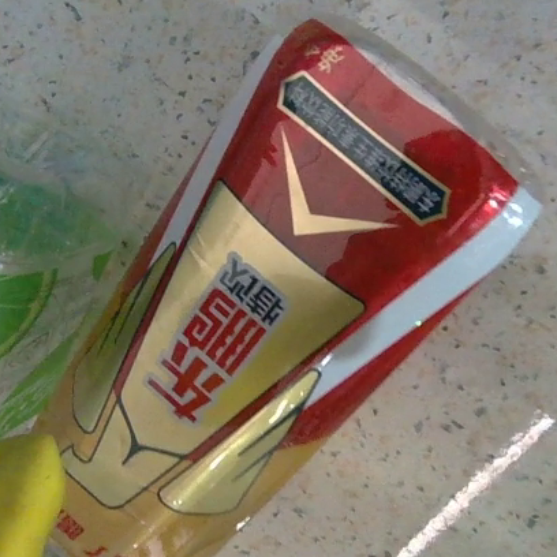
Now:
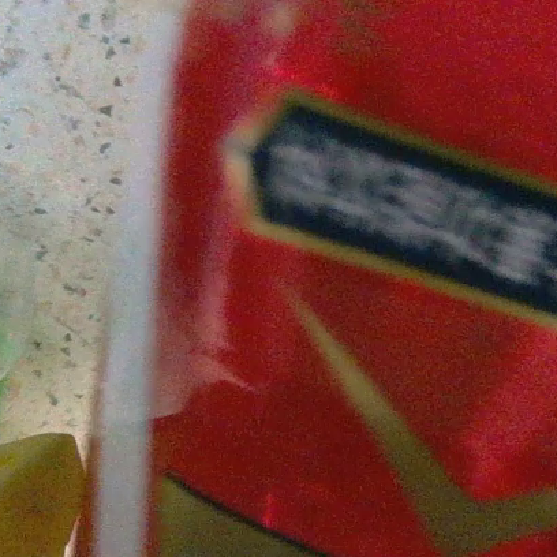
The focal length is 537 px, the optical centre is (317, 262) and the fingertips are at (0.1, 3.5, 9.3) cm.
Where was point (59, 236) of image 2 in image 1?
[145, 172]
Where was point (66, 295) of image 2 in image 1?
[146, 209]
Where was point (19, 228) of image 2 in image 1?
[120, 166]
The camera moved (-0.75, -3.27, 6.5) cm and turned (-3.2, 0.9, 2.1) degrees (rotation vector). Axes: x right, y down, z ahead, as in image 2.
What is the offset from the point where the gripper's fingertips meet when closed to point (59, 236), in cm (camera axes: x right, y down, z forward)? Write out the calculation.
In image 1: (145, 172)
Lens distortion: small
Without the rotation = (145, 172) rotated by (3.2, -0.9, -2.1) degrees = (130, 147)
Parallax in y = 147 - 236 = -89 px
Pixels from centre = 147 - 262 = -115 px
Depth = (focal length * move down - pixels from centre * move ahead) / parallax = (537 * (-3.27) - (-115) * 6.5) / (-89) = (-1755.99 - (-747.5)) / (-89) = -1008.49 / (-89) = 11.3 cm
Right of the camera = (x - centre x) * depth / focal length = (59 - 317) * 11.3 / 537 = -5.4 cm
Down from the camera = (y - centre y) * depth / focal length = (236 - 262) * 11.3 / 537 = -0.5 cm
From the fingertips = (right, down, depth) - fingertips = (-5.4, -0.5, 11.3) - (0.1, 3.5, 9.3) = (-5.5, -4.0, 2.0) cm
If I closed now, would that point be between the fingertips? no
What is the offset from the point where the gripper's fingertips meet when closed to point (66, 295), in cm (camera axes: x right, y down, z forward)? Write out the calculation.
In image 1: (146, 209)
Lens distortion: small
Without the rotation = (146, 209) rotated by (3.2, -0.9, -2.1) degrees = (133, 185)
Parallax in y = 185 - 295 = -110 px
Pixels from centre = 185 - 262 = -77 px
Depth = (focal length * move down - pixels from centre * move ahead) / parallax = (537 * (-3.27) - (-77) * 6.5) / (-110) = (-1755.99 - (-500.5)) / (-110) = -1255.49 / (-110) = 11.4 cm
Right of the camera = (x - centre x) * depth / focal length = (66 - 317) * 11.4 / 537 = -5.3 cm
Down from the camera = (y - centre y) * depth / focal length = (295 - 262) * 11.4 / 537 = 0.7 cm
From the fingertips = (right, down, depth) - fingertips = (-5.3, 0.7, 11.4) - (0.1, 3.5, 9.3) = (-5.4, -2.8, 2.1) cm
If I closed now, would that point be between the fingertips? no
